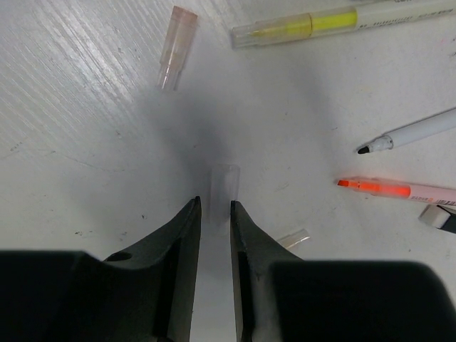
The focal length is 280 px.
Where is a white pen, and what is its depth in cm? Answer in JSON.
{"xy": [420, 132], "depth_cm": 15.2}
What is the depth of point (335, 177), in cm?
16.0
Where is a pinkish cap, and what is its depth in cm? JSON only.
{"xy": [177, 46], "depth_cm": 12.0}
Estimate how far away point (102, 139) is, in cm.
13.2
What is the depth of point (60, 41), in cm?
11.3
